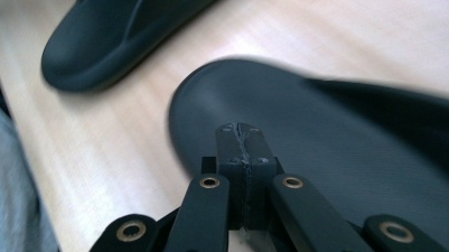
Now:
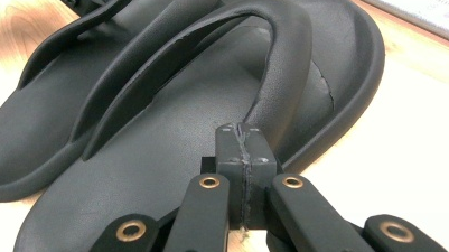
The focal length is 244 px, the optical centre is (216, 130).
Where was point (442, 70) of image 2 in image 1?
out of view
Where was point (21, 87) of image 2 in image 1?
[77, 6]
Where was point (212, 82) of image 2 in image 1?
out of view
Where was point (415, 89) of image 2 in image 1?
out of view
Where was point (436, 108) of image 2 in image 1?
out of view
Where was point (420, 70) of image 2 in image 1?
out of view
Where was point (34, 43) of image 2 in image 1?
out of view
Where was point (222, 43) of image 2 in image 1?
out of view
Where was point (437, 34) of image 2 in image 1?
out of view
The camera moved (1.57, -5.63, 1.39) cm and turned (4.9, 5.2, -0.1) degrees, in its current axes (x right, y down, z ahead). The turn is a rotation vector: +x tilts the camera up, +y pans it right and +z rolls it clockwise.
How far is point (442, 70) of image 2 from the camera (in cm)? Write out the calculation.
Match in image 1: out of view, so can't triangulate
Depth by eye: about 16.9 cm
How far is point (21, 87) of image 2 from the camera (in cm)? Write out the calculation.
Match in image 1: (77, 6)
Lens distortion: small
With the camera's turn undone = (77, 6) rotated by (-4.9, -5.2, 0.1) degrees = (53, 25)
Disparity in y = 25 - 87 = -62 px
Pixels from centre = 25 - 130 = -105 px
Depth = (focal length * move down - pixels from centre * move ahead) / disparity = (244 * (-5.63) - (-105) * 1.39) / (-62) = (-1373.72 - (-145.95)) / (-62) = -1227.77 / (-62) = 19.8 cm
